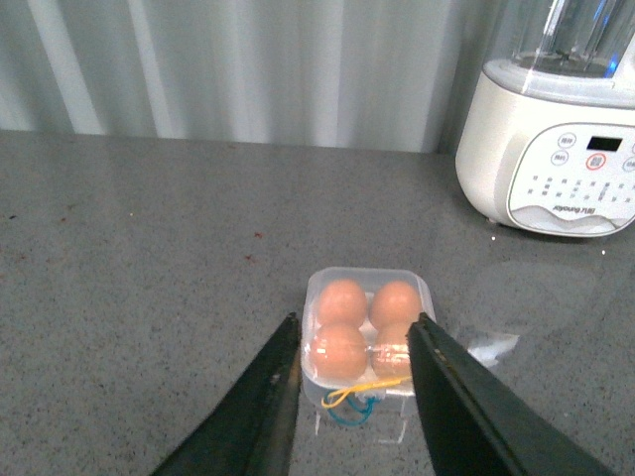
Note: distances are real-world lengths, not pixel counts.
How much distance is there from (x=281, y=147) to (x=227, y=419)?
69.9 centimetres

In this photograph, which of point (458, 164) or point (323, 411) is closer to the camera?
point (323, 411)

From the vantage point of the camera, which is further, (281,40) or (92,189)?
(281,40)

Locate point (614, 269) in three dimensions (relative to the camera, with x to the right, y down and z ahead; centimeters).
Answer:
(34.1, 2.9, 44.9)

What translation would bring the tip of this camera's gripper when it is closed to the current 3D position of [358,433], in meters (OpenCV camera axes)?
(0.021, 0.113, 0.177)

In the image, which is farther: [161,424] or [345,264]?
[345,264]

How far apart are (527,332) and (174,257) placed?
0.369 metres

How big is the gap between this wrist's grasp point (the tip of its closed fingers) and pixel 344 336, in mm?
178

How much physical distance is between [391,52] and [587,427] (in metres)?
0.555

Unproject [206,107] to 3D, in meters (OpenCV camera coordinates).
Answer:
(-0.192, -0.238, 0.687)

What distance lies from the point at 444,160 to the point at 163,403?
0.601 m

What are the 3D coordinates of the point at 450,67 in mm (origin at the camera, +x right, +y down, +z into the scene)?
(213, -280, 626)

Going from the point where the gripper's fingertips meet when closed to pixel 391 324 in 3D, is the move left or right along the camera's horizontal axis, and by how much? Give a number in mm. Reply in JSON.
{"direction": "right", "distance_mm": 46}

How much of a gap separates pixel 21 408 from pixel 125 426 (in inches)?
3.23

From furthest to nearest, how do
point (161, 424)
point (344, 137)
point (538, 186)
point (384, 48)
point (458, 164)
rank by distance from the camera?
point (344, 137), point (384, 48), point (458, 164), point (538, 186), point (161, 424)

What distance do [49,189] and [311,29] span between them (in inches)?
17.97

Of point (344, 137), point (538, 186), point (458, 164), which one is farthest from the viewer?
point (344, 137)

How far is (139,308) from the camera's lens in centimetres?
37.4

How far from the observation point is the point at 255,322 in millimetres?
363

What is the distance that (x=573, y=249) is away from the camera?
48.1 centimetres

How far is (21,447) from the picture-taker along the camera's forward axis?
0.863 feet

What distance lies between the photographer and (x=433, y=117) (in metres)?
0.671

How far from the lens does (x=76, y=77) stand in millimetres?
670

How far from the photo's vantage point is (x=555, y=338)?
360mm

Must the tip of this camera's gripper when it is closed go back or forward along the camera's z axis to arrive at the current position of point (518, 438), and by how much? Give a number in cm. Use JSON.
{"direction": "back", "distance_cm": 4.1}

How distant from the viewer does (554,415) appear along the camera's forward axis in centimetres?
29.6

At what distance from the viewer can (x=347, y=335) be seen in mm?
276
